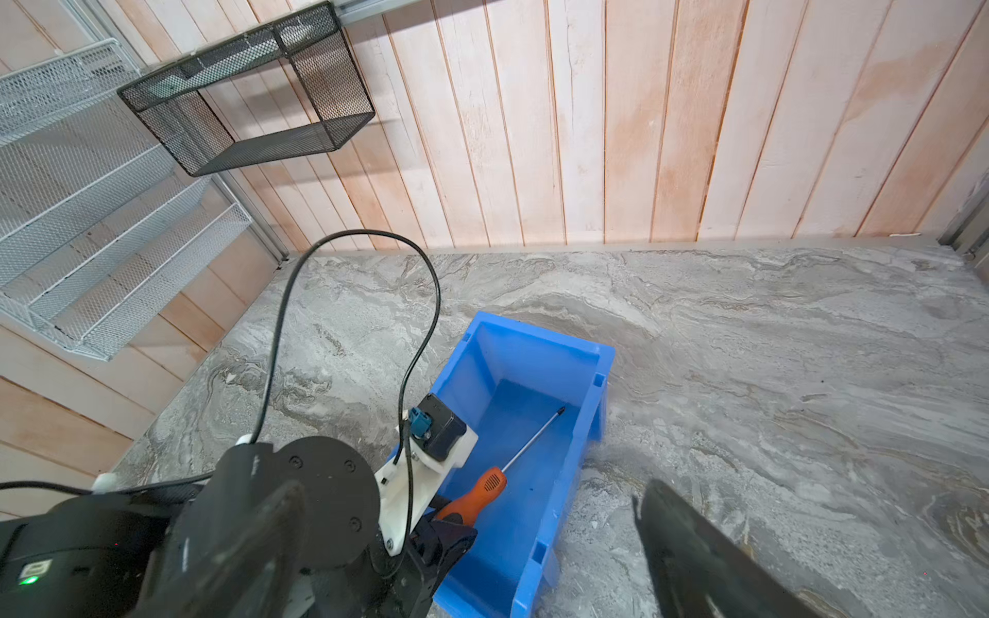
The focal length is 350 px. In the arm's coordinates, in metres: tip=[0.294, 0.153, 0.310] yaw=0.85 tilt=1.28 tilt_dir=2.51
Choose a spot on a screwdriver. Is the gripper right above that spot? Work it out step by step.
Screwdriver: pixel (479, 492)
Going straight down, the gripper lands: below the picture
Gap right in the picture ≈ -0.057 m
Gap up in the picture ≈ 0.082 m
Picture right, in the arm's axes = (cos(yaw), sin(yaw)) = (cos(0.85), sin(0.85)) = (0.660, 0.751)
Picture up, in the arm's axes = (-sin(yaw), cos(yaw)) = (-0.751, 0.660)
Move = gap right × picture right + gap up × picture up = -0.057 × (0.660, 0.751) + 0.082 × (-0.751, 0.660) = (-0.099, 0.011) m
Goal = tip + move = (0.294, 0.153) + (-0.099, 0.011) = (0.195, 0.164) m
Distance to move = √((-0.099)² + 0.011²) = 0.100 m
Lined up (within 0.02 m)? 0.100 ≥ 0.02, so no
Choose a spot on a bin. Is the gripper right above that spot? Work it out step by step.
Bin: pixel (604, 370)
Going straight down, the gripper lands: below the picture
Gap right in the picture ≈ 0.074 m
Gap up in the picture ≈ 0.150 m
Picture right, in the arm's axes = (cos(yaw), sin(yaw)) = (cos(0.85), sin(0.85)) = (0.660, 0.751)
Picture up, in the arm's axes = (-sin(yaw), cos(yaw)) = (-0.751, 0.660)
Move = gap right × picture right + gap up × picture up = 0.074 × (0.660, 0.751) + 0.150 × (-0.751, 0.660) = (-0.064, 0.155) m
Goal = tip + move = (0.294, 0.153) + (-0.064, 0.155) = (0.230, 0.308) m
Distance to move = √((-0.064)² + 0.155²) = 0.168 m
Lined up (within 0.02 m)? 0.168 ≥ 0.02, so no
